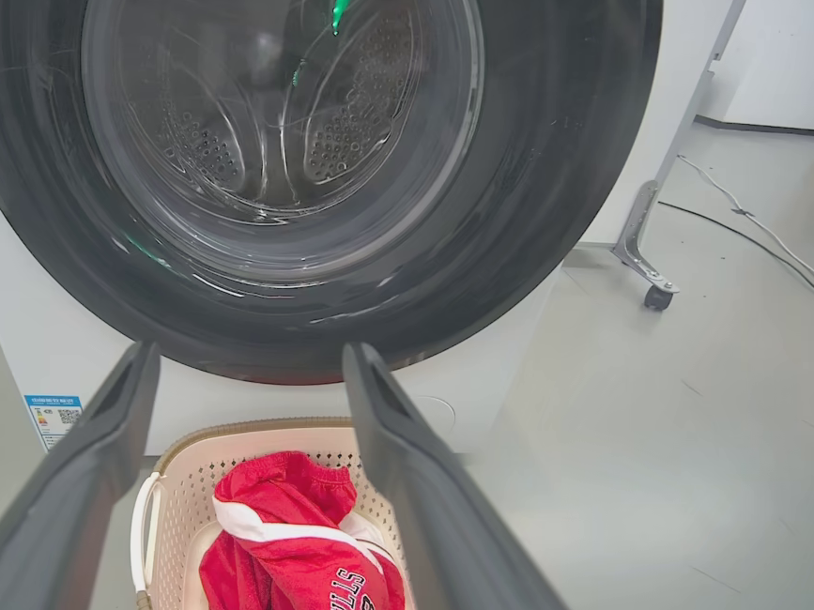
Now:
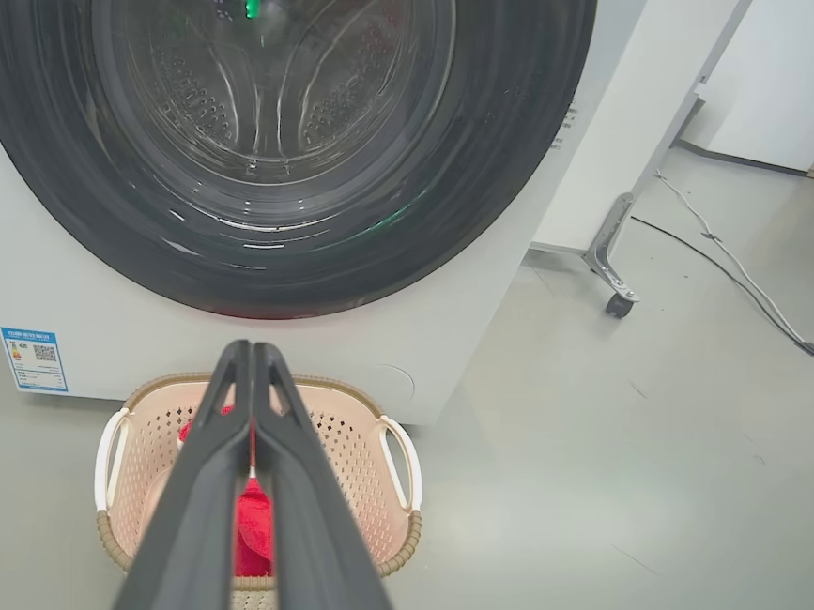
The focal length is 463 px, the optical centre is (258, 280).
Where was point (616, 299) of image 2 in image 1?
[654, 292]
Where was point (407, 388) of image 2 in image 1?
[447, 417]
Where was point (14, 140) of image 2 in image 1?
[18, 213]
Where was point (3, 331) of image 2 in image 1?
[27, 399]
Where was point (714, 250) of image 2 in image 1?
[747, 226]
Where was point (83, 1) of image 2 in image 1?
[73, 68]
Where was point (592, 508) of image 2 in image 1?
[661, 525]
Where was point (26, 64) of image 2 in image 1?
[23, 138]
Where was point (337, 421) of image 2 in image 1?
hidden
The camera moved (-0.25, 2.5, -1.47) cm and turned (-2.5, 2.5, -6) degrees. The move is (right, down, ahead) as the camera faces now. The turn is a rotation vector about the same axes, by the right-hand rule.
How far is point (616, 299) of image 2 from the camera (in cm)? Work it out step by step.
Match in image 1: (654, 292)
Lens distortion: too large to triangulate
Depth ≈ 99.4 cm
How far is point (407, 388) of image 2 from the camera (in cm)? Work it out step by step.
Match in image 1: (447, 417)
Lens distortion: small
Corrected for the turn = (447, 417) rotated by (2.5, -2.5, 6) degrees = (408, 411)
Parallax in y = 411 − 388 = 23 px
Pixels from centre = 411 − 280 = 131 px
Depth = (focal length × move down − pixels from centre × move ahead) ÷ parallax = (463 × 2.5 − 131 × (-1.47)) ÷ 23 = (1157.5 − (-192.57)) ÷ 23 = 1350.07 ÷ 23 = 58.7 cm
